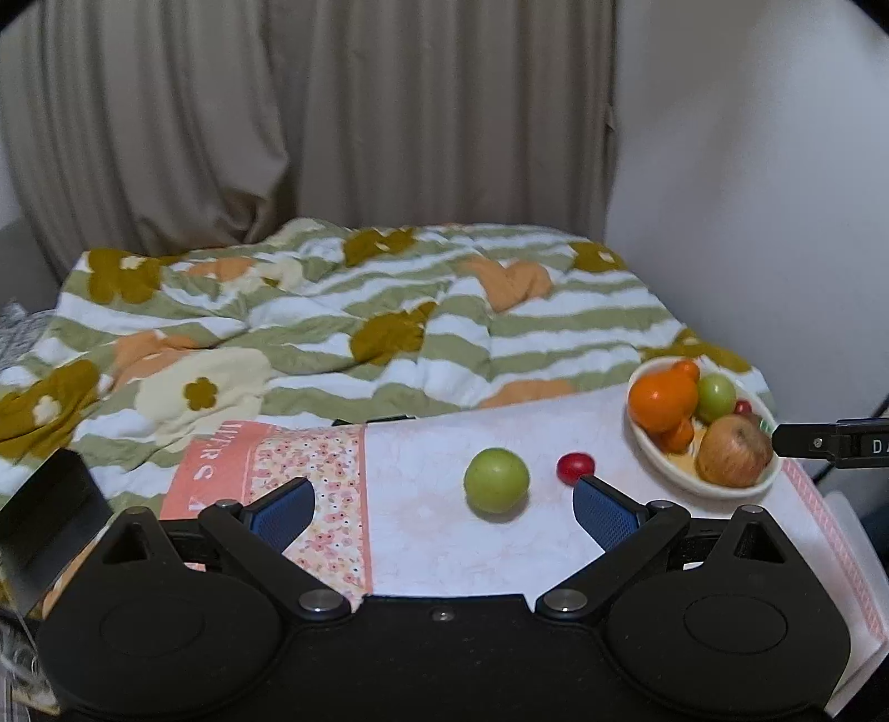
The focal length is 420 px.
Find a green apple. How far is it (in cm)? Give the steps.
Position in the image: (496, 478)
Opposite edges: (496, 447), (496, 513)
Span in pixels = 513 - 447 = 66 px
True span ≈ 5.3 cm
Distance from the camera = focal length × true span / span in pixels = 420 × 5.3 / 66 = 33.7 cm
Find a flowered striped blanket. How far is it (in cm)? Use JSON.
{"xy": [334, 311], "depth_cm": 87.3}
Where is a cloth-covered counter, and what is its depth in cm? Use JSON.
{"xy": [423, 534], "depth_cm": 32.3}
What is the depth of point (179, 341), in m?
0.764
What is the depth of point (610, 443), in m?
0.395
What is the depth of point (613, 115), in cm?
110.5
